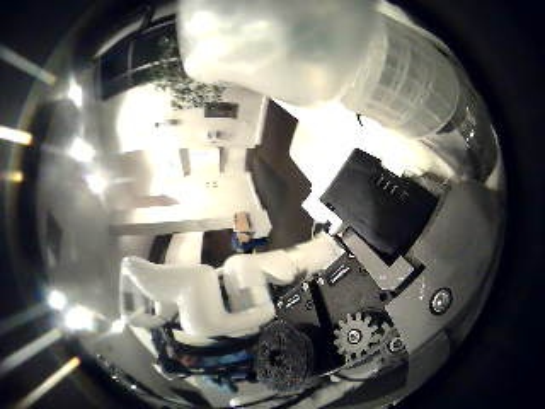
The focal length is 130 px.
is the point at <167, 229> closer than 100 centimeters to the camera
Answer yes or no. no
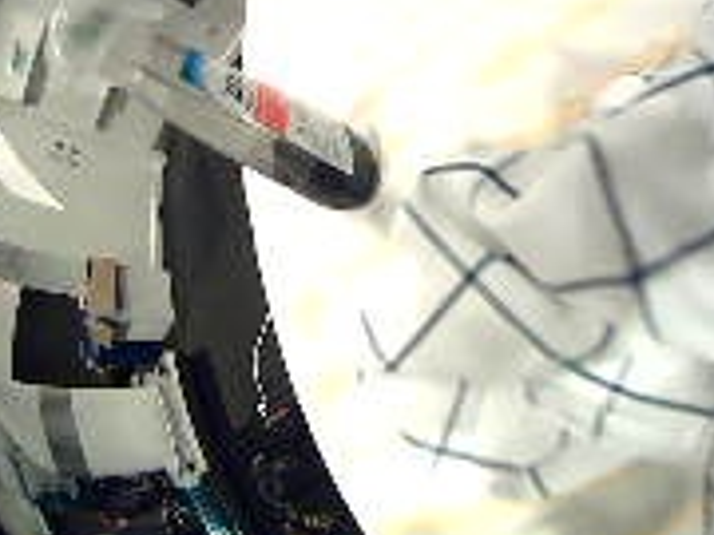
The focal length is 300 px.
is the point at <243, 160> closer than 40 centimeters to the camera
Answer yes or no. yes
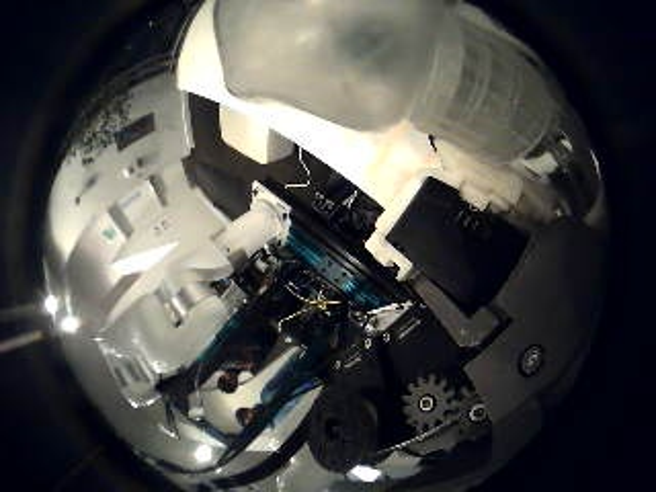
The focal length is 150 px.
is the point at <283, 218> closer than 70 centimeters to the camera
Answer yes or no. yes
